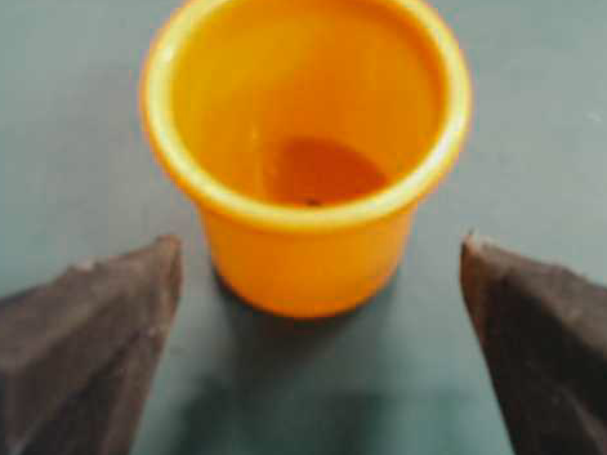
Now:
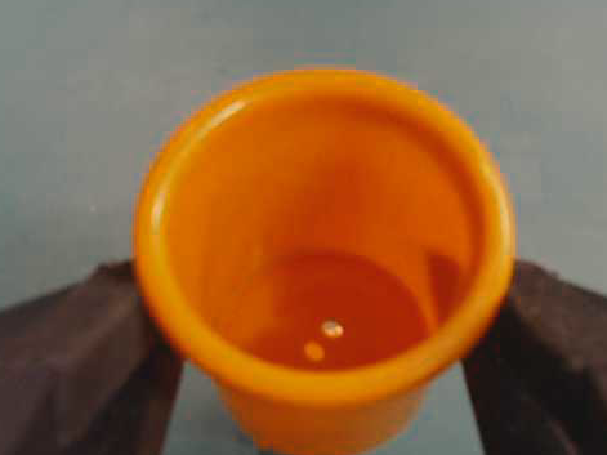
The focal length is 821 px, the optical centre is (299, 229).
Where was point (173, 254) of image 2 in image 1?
moved
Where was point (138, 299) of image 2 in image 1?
on the gripper
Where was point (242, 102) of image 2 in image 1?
moved
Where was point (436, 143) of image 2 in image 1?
moved
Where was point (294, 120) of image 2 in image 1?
moved
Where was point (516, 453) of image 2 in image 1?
on the gripper
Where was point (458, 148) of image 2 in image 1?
moved
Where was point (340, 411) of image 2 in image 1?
moved
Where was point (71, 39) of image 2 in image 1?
out of view
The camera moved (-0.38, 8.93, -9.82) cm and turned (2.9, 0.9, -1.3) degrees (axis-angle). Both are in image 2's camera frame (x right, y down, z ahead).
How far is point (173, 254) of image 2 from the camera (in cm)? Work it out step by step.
Match in image 1: it moved, so can't triangulate
Depth ≈ 12.0 cm
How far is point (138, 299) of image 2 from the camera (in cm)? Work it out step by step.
Match in image 1: it moves with the camera, so can't triangulate
Depth ≈ 11.3 cm
